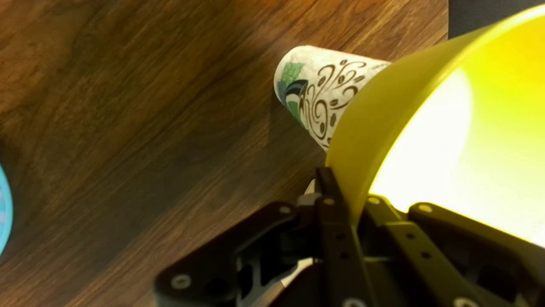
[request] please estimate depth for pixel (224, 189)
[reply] Maybe 32.1 cm.
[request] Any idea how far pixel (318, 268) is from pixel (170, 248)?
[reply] Roughly 27.4 cm.
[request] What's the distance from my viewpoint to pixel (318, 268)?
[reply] Roughly 9.2 cm.
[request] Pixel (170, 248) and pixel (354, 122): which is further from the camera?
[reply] My answer is pixel (170, 248).
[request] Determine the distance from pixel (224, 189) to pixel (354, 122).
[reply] It's about 20.4 cm.
